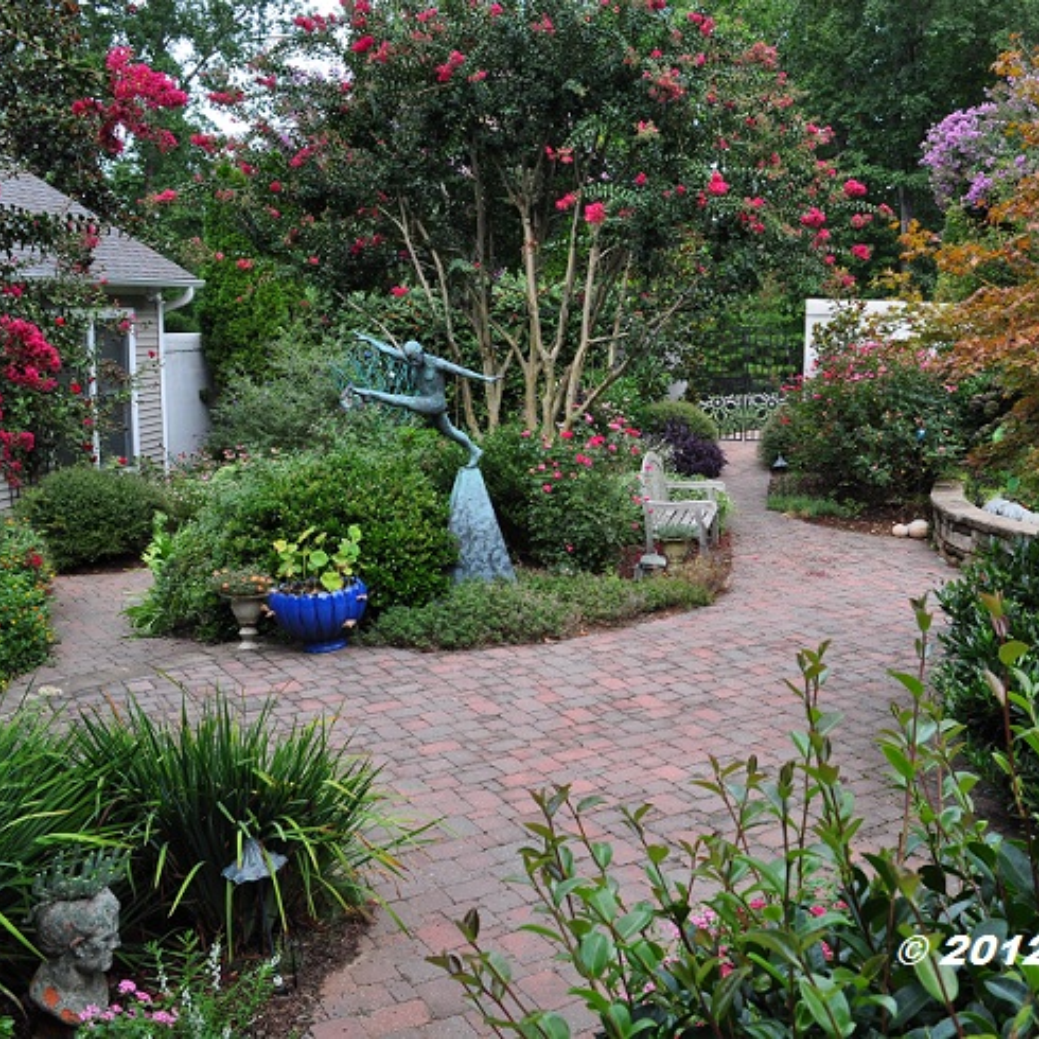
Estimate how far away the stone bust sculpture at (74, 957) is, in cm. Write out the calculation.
Endpoints: (83, 896), (71, 1027)
Real size ≈ 36.9 cm
Apparent size = sqrt((83 - 71)^2 + (1027 - 896)^2) = 132 px
Focal length ≈ 1160 px
Depth = focal length * real size / apparent size = 1160 * 36.9 / 132 = 324.3 cm
